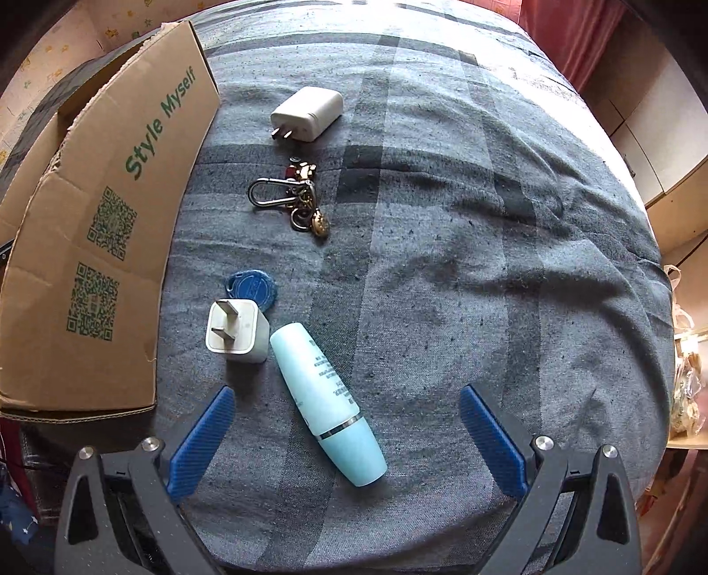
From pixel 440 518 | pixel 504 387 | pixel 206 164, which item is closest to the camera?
pixel 440 518

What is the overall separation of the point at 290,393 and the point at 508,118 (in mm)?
314

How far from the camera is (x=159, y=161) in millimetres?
129

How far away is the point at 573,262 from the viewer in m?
0.142

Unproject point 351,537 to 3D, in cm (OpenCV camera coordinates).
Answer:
(0.1, 12.5, 10.9)

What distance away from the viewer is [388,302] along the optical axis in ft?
0.480

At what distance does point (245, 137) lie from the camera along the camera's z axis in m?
0.187

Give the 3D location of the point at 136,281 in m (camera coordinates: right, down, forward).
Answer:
(-0.123, -0.015, 0.122)

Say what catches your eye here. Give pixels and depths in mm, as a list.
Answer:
- blue key fob (252,287): 151 mm
- grey plaid bedspread (464,265): 151 mm
- small white plug (236,336): 122 mm
- larger white charger (307,113): 165 mm
- light blue bottle (325,400): 117 mm

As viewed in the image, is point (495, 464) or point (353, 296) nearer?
point (495, 464)

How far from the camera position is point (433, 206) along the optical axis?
16.1 centimetres

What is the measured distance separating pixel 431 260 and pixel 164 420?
18.9cm

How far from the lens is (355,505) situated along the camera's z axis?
0.386 ft

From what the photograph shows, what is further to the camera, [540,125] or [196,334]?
[540,125]

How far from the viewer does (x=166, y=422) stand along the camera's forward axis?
0.128 metres

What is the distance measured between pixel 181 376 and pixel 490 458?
16.2 centimetres

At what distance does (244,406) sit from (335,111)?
225 mm

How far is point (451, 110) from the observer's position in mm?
186
